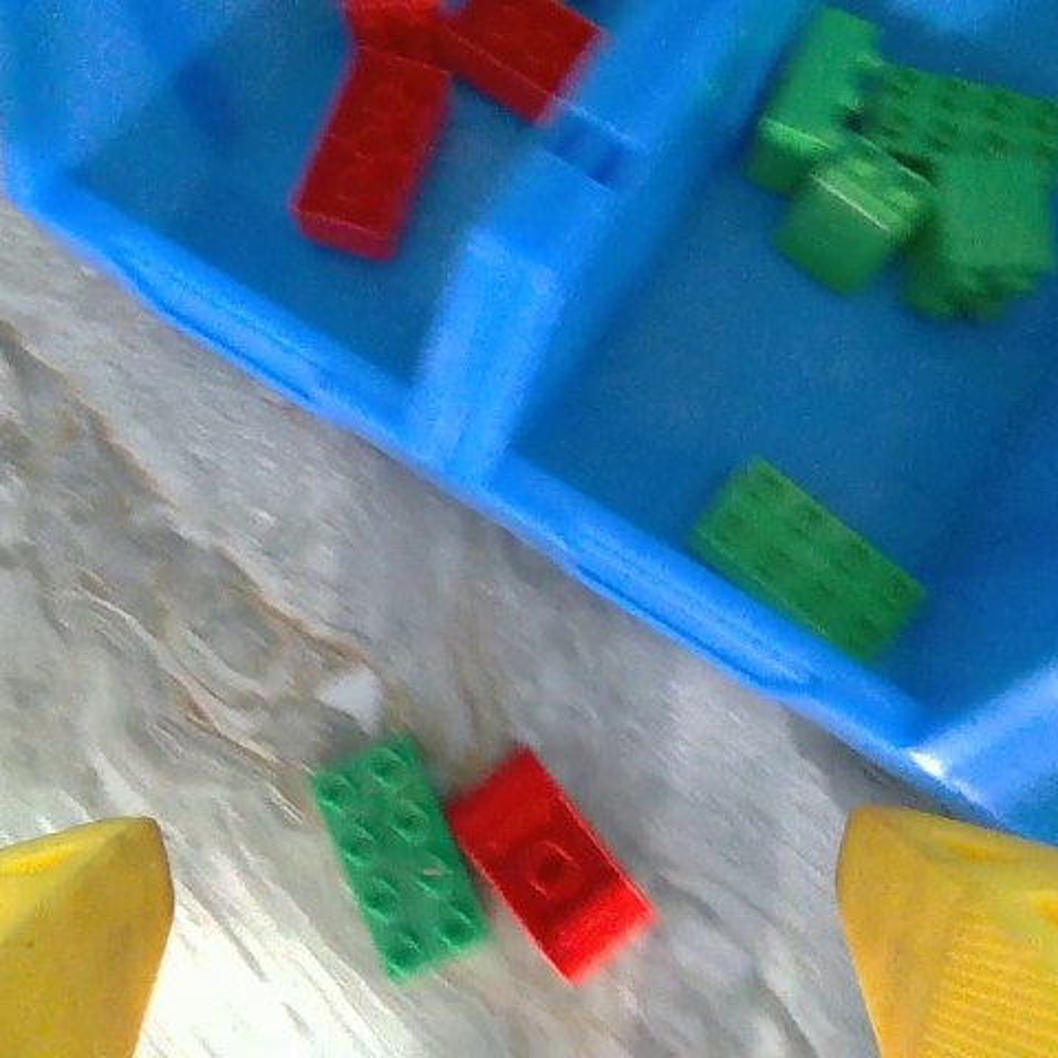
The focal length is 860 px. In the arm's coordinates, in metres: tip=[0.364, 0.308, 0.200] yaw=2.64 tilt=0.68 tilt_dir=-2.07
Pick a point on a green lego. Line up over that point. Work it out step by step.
Green lego: at (402, 860)
Spot straight below the gripper: (508, 784)
Gap right in the picture ≈ -0.031 m
Gap up in the picture ≈ -0.020 m
Picture right, in the arm's axes = (cos(yaw), sin(yaw)) = (cos(2.64), sin(2.64)) = (-0.877, 0.481)
Picture up, in the arm's axes = (-sin(yaw), cos(yaw)) = (-0.481, -0.877)
Move = gap right × picture right + gap up × picture up = -0.031 × (-0.877, 0.481) + (-0.020) × (-0.481, -0.877) = (0.037, 0.003) m
Target = tip + move = (0.364, 0.308) + (0.037, 0.003) = (0.401, 0.311) m
Distance to move = √(0.037² + 0.003²) = 0.037 m
Lined up before moving (within 0.02 m)? 0.037 ≥ 0.02, so no
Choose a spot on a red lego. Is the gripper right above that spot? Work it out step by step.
Red lego: at (516, 825)
Spot straight below the gripper: (508, 784)
Gap right in the picture ≈ 0.003 m
Gap up in the picture ≈ -0.011 m
Picture right, in the arm's axes = (cos(yaw), sin(yaw)) = (cos(2.64), sin(2.64)) = (-0.877, 0.481)
Picture up, in the arm's axes = (-sin(yaw), cos(yaw)) = (-0.481, -0.877)
Move = gap right × picture right + gap up × picture up = 0.003 × (-0.877, 0.481) + (-0.011) × (-0.481, -0.877) = (0.003, 0.011) m
Target = tip + move = (0.364, 0.308) + (0.003, 0.011) = (0.367, 0.319) m
Distance to move = √(0.003² + 0.011²) = 0.011 m
Lined up (within 0.02 m)? 0.011 < 0.02, so yes
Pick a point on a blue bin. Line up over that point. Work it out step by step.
Blue bin: at (1034, 662)
Spot straight below the gripper: (508, 784)
Gap right in the picture ≈ 0.115 m
Gap up in the picture ≈ 0.027 m
Picture right, in the arm's axes = (cos(yaw), sin(yaw)) = (cos(2.64), sin(2.64)) = (-0.877, 0.481)
Picture up, in the arm's axes = (-sin(yaw), cos(yaw)) = (-0.481, -0.877)
Move = gap right × picture right + gap up × picture up = 0.115 × (-0.877, 0.481) + 0.027 × (-0.481, -0.877) = (-0.114, 0.032) m
Target = tip + move = (0.364, 0.308) + (-0.114, 0.032) = (0.250, 0.340) m
Distance to move = √((-0.114)² + 0.032²) = 0.118 m
Lined up before moving (within 0.02 m)? 0.118 ≥ 0.02, so no
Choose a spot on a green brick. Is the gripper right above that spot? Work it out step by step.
Green brick: at (818, 93)
Spot straight below the gripper: (508, 784)
Gap right in the picture ≈ 0.104 m
Gap up in the picture ≈ 0.212 m
Picture right, in the arm's axes = (cos(yaw), sin(yaw)) = (cos(2.64), sin(2.64)) = (-0.877, 0.481)
Picture up, in the arm's axes = (-sin(yaw), cos(yaw)) = (-0.481, -0.877)
Move = gap right × picture right + gap up × picture up = 0.104 × (-0.877, 0.481) + 0.212 × (-0.481, -0.877) = (-0.193, -0.136) m
Target = tip + move = (0.364, 0.308) + (-0.193, -0.136) = (0.171, 0.172) m
Distance to move = √((-0.193)² + (-0.136)²) = 0.236 m
Lined up (within 0.02 m)? 0.236 ≥ 0.02, so no
